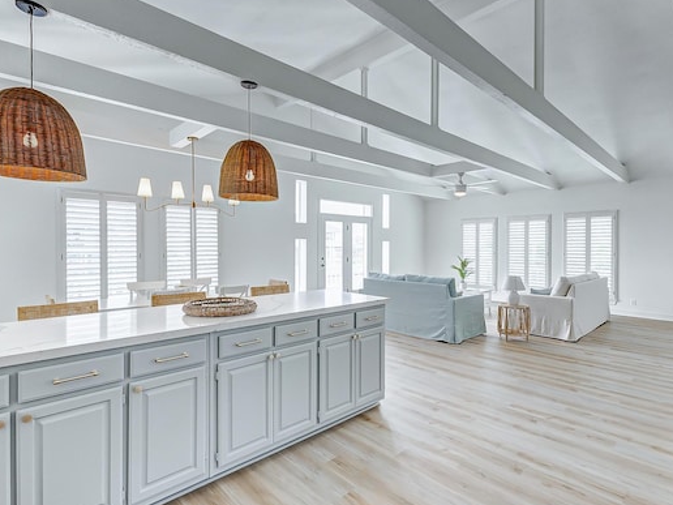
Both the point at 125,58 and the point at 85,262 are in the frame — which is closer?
the point at 125,58

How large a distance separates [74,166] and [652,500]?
3.37 m

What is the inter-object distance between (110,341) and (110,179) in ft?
15.4

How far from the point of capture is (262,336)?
94.7 inches

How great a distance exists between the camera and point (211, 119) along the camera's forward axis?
384cm

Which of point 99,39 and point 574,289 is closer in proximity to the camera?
point 99,39

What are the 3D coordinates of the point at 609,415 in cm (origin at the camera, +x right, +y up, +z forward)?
(224, -134, 304)

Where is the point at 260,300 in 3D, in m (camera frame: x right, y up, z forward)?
(-0.63, -0.40, 3.18)

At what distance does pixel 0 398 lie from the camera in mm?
1546

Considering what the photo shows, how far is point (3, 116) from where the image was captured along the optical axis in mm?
1558

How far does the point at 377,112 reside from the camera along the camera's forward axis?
12.7ft

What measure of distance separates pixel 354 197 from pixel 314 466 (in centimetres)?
721

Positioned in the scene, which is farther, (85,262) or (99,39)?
(85,262)

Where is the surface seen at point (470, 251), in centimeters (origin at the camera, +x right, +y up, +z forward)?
(350, 3, 990)

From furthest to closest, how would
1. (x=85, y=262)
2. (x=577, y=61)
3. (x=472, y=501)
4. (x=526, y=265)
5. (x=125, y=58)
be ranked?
(x=526, y=265), (x=85, y=262), (x=577, y=61), (x=125, y=58), (x=472, y=501)

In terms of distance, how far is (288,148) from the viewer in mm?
7216

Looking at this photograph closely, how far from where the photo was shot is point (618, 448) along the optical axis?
254 centimetres

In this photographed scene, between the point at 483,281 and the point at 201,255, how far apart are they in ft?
22.3

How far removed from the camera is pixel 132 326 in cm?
211

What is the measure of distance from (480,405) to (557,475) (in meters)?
1.03

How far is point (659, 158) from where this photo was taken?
21.4 ft

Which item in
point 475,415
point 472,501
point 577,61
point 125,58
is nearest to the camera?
point 472,501

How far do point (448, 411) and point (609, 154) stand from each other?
18.5ft
